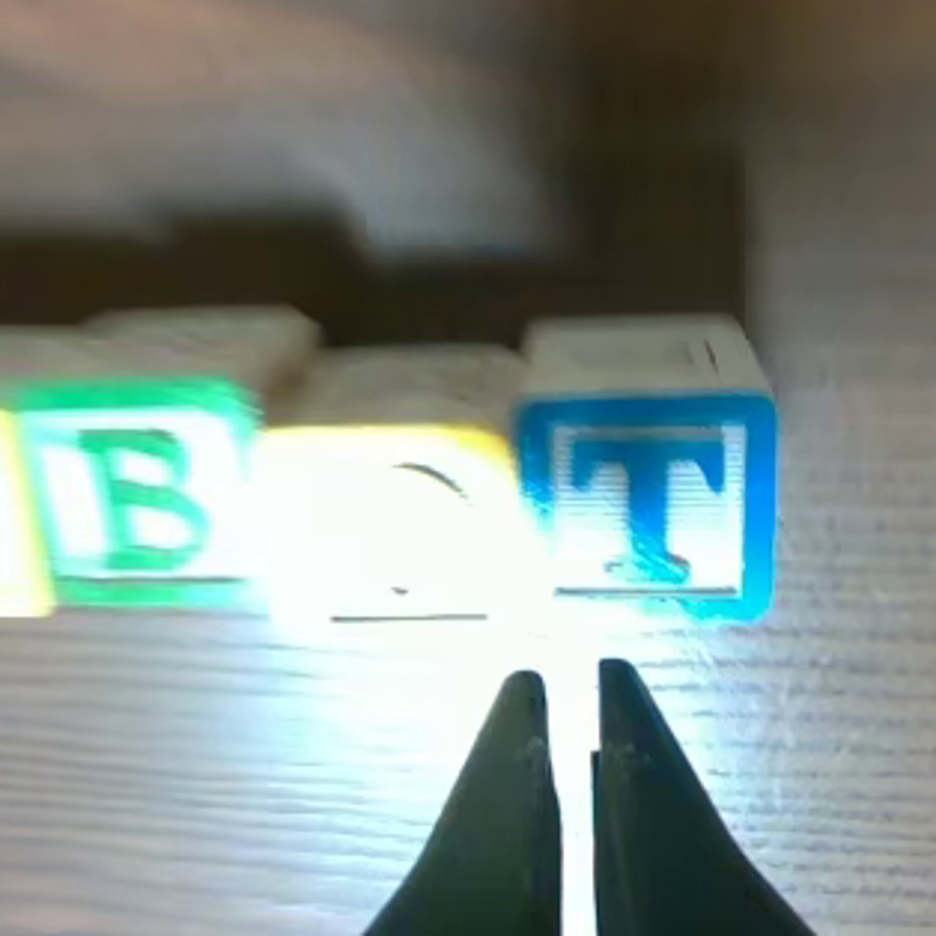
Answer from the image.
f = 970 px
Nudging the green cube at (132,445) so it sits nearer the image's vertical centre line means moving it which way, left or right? Right
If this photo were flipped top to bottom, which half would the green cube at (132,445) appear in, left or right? Left
